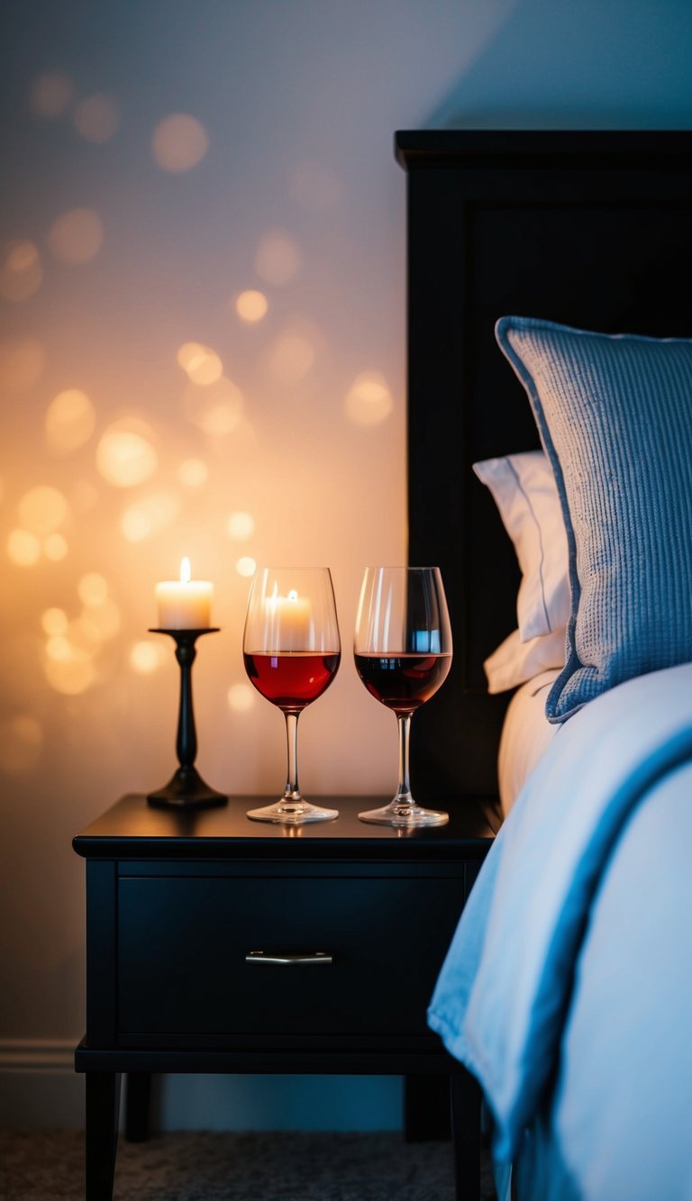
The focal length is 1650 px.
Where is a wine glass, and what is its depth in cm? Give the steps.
Position in the image: (402, 663)
Edges: (402, 567), (406, 826)
Size in pixels = √((406 − 402)² + (826 − 567)²) = 259 px
True size ≈ 22.4 cm
Depth = focal length × true size / size in pixels = 1650 × 22.4 / 259 = 142.7 cm
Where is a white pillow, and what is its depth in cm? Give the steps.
Position in the image: (533, 540)
Edges: (517, 455), (560, 664)
Size in pixels = √((560 − 517)² + (664 − 455)²) = 213 px
True size ≈ 19.7 cm
Depth = focal length × true size / size in pixels = 1650 × 19.7 / 213 = 152.6 cm
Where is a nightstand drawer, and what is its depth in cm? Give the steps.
Position in the image: (281, 923)
Edges: (118, 962), (447, 945)
Size in pixels = √((447 − 118)² + (962 − 945)²) = 329 px
True size ≈ 27.7 cm
Depth = focal length × true size / size in pixels = 1650 × 27.7 / 329 = 138.9 cm
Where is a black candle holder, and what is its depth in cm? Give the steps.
Position in the image: (186, 743)
Edges: (186, 631), (186, 808)
Size in pixels = 808 − 631 = 177 px
True size ≈ 16.5 cm
Depth = focal length × true size / size in pixels = 1650 × 16.5 / 177 = 153.8 cm
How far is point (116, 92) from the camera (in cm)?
165.8
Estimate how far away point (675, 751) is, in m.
1.03
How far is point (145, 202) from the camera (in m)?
1.66
